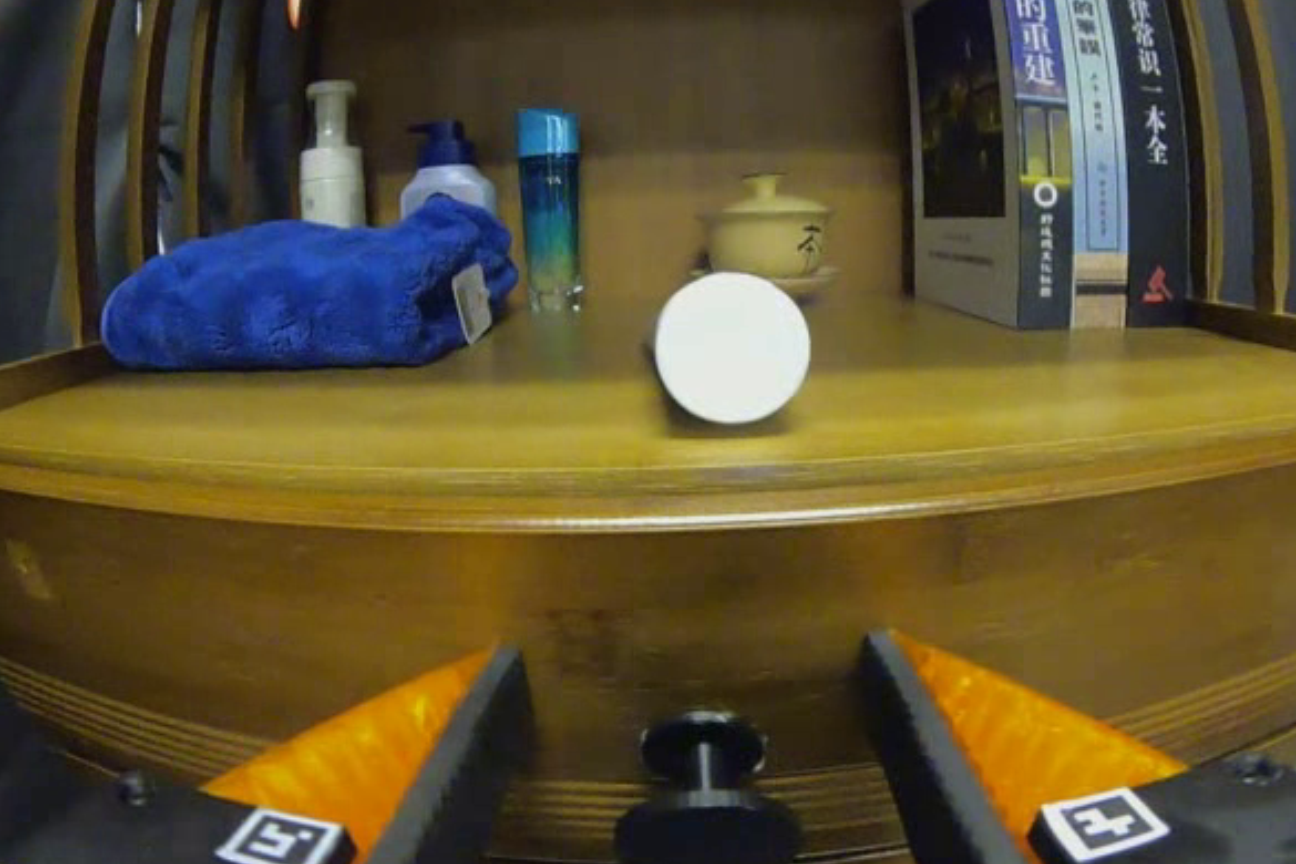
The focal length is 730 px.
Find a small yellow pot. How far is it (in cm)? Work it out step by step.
Pixel: (772, 229)
Endpoints: (710, 225), (827, 225)
Size in pixels = 827 − 710 = 117 px
Actual size ≈ 7.2 cm
Distance from the camera = focal length × actual size / size in pixels = 730 × 7.2 / 117 = 44.9 cm
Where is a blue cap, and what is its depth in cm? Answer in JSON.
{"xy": [546, 125], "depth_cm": 43.6}
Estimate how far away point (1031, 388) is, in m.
0.211
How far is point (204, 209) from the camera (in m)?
0.347
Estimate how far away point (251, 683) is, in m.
0.149
